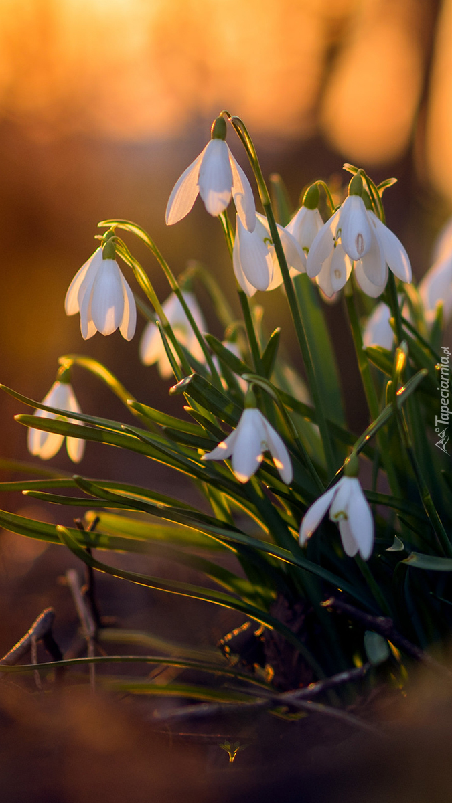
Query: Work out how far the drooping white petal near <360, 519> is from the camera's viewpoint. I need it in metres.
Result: The depth is 0.130m.
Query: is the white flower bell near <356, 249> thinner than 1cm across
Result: No.
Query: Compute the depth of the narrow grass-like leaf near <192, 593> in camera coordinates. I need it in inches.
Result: 6.2in from the camera.
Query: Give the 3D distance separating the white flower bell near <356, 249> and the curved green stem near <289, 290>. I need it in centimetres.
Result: My estimate is 2.1cm.
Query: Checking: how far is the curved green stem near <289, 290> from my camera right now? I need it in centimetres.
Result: Approximately 14.7cm.
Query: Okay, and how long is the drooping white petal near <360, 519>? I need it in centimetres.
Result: It's 1.7cm long.
